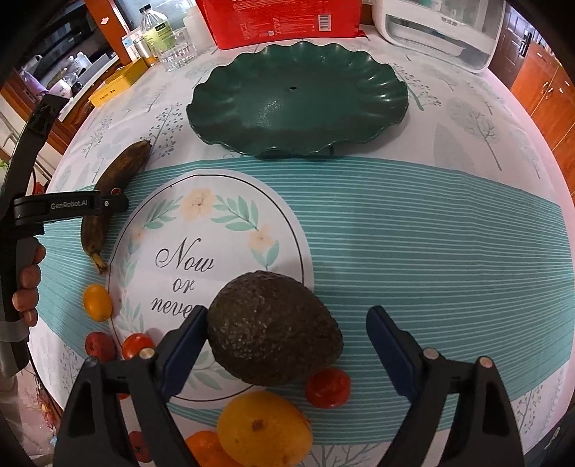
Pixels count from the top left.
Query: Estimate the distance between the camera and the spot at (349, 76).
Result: About 19.6cm.
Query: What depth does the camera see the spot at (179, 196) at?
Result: About 17.9cm.
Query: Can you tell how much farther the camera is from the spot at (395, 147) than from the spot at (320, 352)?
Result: About 7.6cm.
